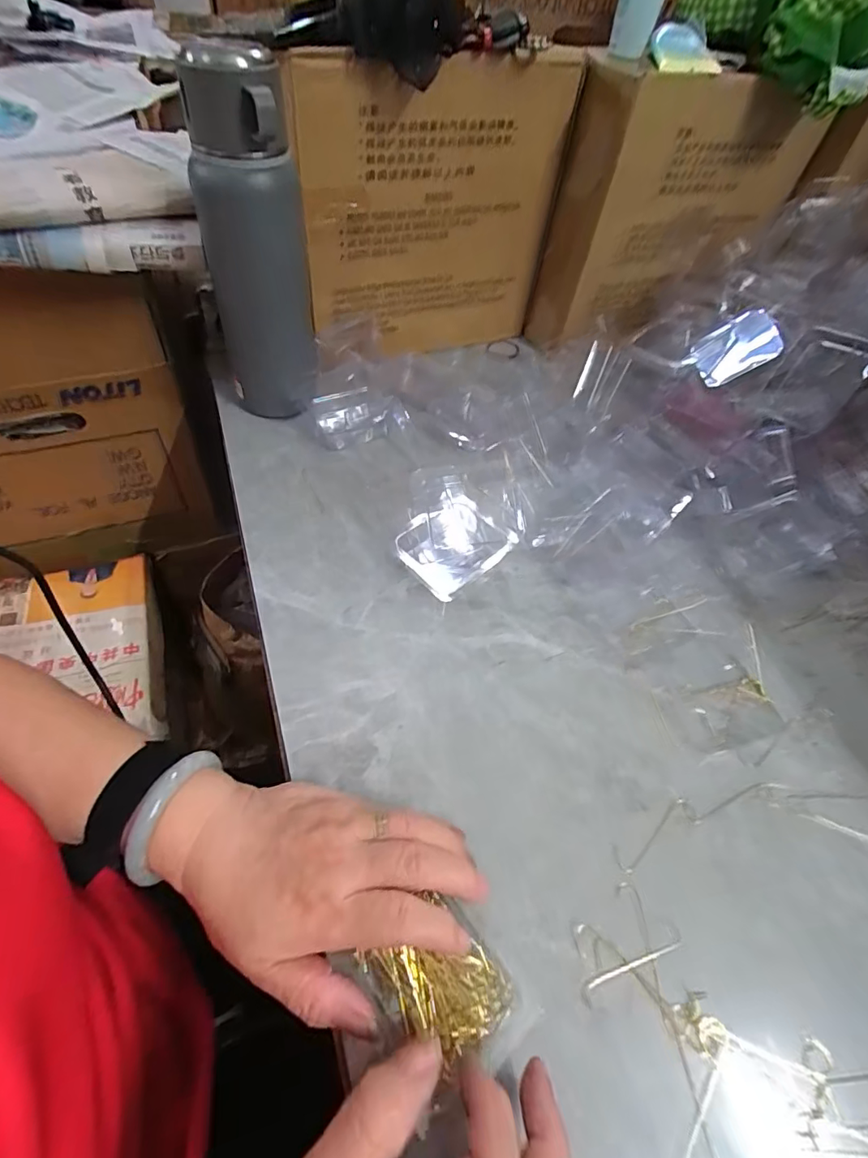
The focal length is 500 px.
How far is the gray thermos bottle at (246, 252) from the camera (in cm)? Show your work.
Edge pixels: (217, 38), (288, 418)
True span ~ 33.0 cm
Apparent span = sqrt((288 - 217)**2 + (418 - 38)**2) = 387 px
Depth = focal length * true span / apparent span = 500 * 33.0 / 387 = 42.6 cm
